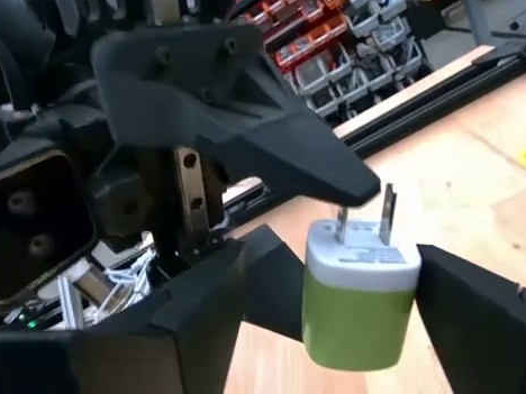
1. Is the green-and-white wall charger at x=360, y=295 less than 10 mm from where the fingers end? Answer yes or no.
No.
